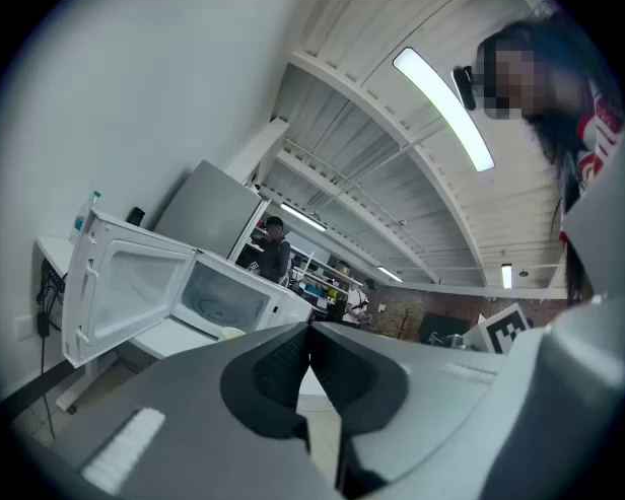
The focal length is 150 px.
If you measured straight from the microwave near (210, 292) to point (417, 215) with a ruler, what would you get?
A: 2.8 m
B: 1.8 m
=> A
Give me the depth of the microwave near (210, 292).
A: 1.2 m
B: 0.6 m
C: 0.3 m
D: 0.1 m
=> B
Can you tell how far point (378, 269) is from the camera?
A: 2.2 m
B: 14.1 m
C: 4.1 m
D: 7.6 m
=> C
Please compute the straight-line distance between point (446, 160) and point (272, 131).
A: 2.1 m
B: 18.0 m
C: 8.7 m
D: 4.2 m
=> A
